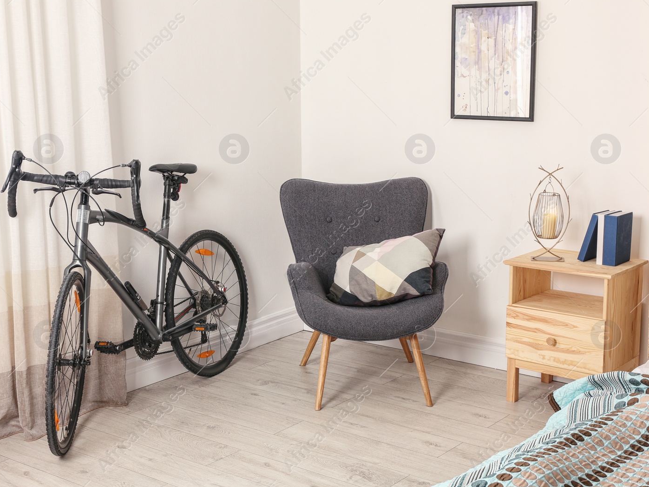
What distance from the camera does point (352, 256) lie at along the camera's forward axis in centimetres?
311

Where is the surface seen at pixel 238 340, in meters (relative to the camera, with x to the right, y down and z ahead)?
(-0.44, 0.50, 3.46)

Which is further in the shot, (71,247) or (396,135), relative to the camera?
(396,135)

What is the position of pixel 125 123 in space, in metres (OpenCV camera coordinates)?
(-0.88, -0.53, 2.95)

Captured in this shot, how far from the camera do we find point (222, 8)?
3354mm

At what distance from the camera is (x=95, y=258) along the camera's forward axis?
255 centimetres

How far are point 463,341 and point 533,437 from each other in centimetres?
197

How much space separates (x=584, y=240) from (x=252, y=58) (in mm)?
1911

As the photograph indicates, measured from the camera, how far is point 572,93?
117 inches

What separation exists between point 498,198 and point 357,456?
1467 millimetres

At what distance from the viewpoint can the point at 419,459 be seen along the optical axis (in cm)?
239

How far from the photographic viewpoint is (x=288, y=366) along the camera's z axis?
3393mm

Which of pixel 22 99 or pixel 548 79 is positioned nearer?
pixel 22 99

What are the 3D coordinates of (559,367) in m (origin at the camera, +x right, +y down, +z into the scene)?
(0.97, 0.51, 2.75)

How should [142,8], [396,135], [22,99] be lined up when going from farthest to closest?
[396,135] → [142,8] → [22,99]

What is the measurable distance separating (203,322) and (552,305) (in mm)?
1578

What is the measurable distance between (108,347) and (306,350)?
110 cm

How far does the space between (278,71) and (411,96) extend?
0.78 meters

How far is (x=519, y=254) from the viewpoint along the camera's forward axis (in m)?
3.20

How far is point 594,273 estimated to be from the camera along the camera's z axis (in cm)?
262

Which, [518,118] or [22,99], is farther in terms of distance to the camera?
[518,118]

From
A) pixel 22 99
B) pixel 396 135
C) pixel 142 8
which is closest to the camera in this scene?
pixel 22 99

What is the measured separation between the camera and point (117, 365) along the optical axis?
286cm
